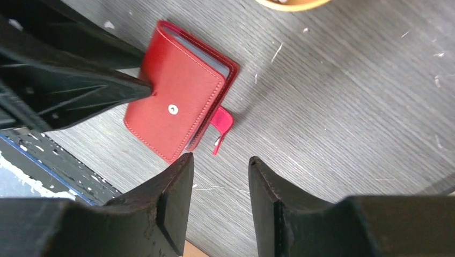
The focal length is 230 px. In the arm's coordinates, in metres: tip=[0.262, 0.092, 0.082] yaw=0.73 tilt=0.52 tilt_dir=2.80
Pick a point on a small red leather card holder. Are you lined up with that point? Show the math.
Small red leather card holder: at (190, 72)
Where the gripper would land: (242, 119)
Error right in the image ~ -0.037 m
Error up in the image ~ 0.045 m
Image right, in the arm's axes = (cos(yaw), sin(yaw)) = (cos(0.73), sin(0.73)) = (0.745, 0.667)
Image up, in the arm's axes = (-sin(yaw), cos(yaw)) = (-0.667, 0.745)
Move = error right * image right + error up * image up = -0.037 * (0.745, 0.667) + 0.045 * (-0.667, 0.745) = (-0.058, 0.009) m
New position = tip + move = (0.262, 0.092) + (-0.058, 0.009) = (0.204, 0.101) m
Distance to move = sqrt((-0.058)**2 + 0.009**2) = 0.059 m
Lined up (within 0.02 m)? 0.059 >= 0.02, so no
